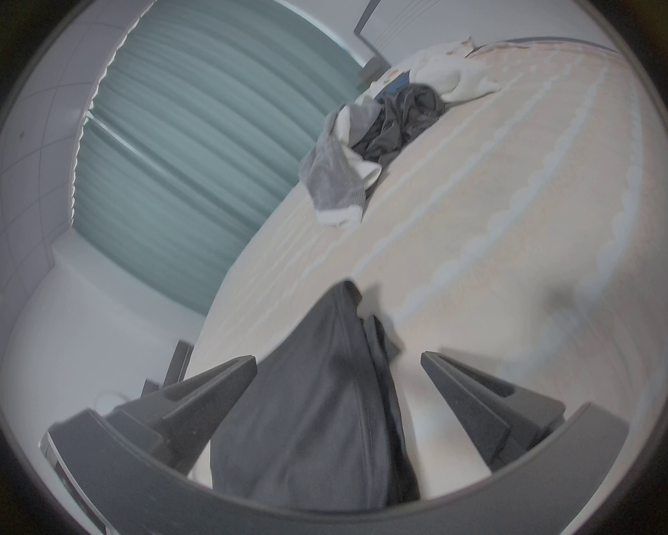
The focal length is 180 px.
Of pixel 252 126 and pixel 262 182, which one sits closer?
pixel 252 126

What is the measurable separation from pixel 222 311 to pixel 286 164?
119.1 centimetres

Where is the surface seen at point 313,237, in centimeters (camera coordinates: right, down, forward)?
(-3.7, -5.7, 33.7)

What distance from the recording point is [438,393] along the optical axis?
0.268 ft

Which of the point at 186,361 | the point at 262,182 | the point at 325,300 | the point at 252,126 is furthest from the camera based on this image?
the point at 186,361

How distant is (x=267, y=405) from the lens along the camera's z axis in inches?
6.52

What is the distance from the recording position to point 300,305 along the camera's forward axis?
243 millimetres

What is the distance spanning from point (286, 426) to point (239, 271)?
86.9 centimetres

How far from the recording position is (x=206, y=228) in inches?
59.28

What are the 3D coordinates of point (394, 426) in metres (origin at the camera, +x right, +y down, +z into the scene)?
(0.036, 0.095, 0.084)

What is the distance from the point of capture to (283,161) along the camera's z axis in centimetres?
128.7

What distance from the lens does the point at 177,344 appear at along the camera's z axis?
172.5 centimetres

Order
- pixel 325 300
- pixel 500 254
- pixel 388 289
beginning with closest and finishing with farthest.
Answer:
1. pixel 500 254
2. pixel 388 289
3. pixel 325 300

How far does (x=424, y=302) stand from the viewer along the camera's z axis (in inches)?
4.74

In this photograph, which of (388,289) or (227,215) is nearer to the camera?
(388,289)

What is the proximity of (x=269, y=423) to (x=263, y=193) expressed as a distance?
1594 millimetres

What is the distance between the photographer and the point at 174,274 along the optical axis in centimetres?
173.4

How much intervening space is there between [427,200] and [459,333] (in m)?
0.135

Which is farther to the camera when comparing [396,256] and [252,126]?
[252,126]

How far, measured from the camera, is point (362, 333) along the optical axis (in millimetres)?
131

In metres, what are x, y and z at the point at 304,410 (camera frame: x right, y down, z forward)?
(-0.025, 0.121, 0.129)

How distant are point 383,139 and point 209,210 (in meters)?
1.705

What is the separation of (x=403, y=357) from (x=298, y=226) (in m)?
0.410
